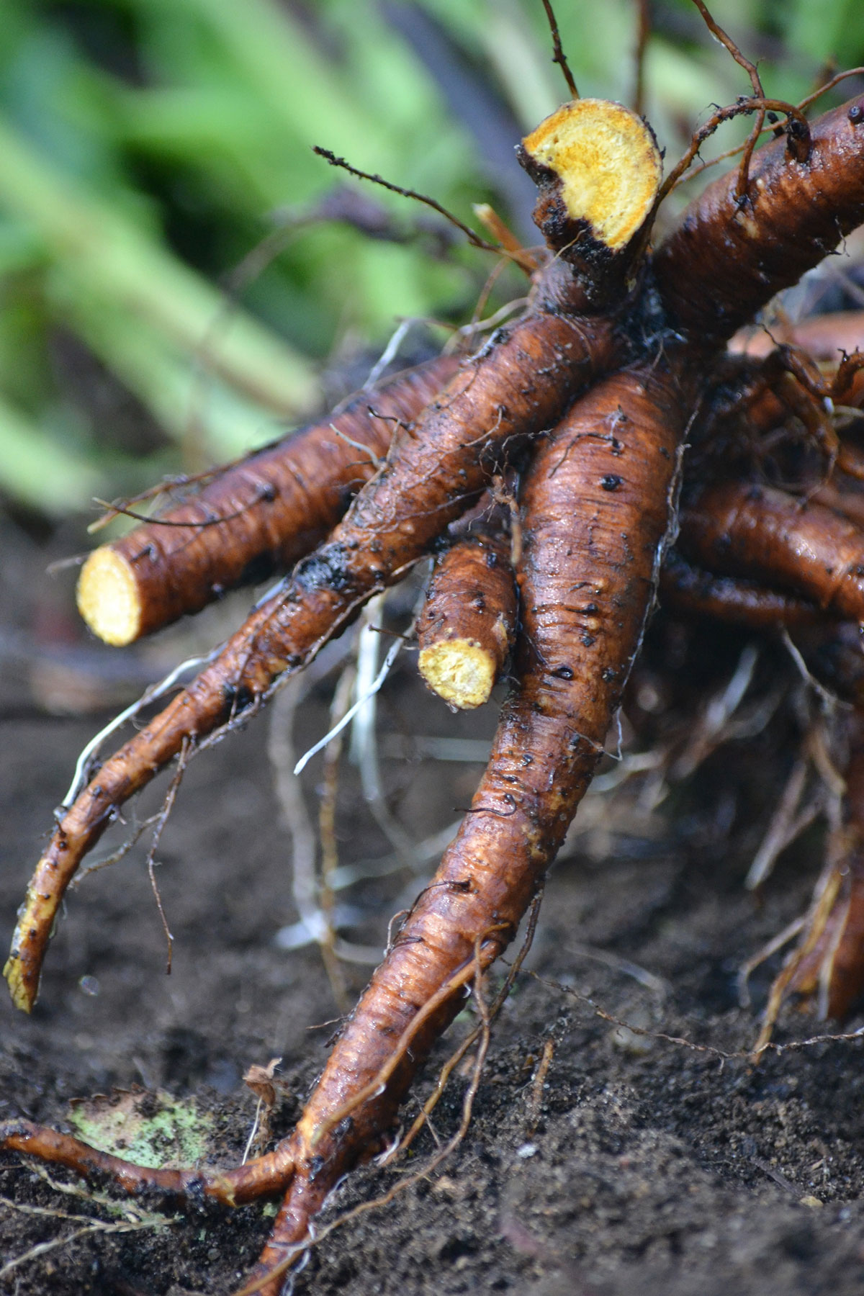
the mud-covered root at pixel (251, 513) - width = 2.6 cm
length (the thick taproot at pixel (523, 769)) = 19.0 cm
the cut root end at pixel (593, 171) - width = 2.9 cm
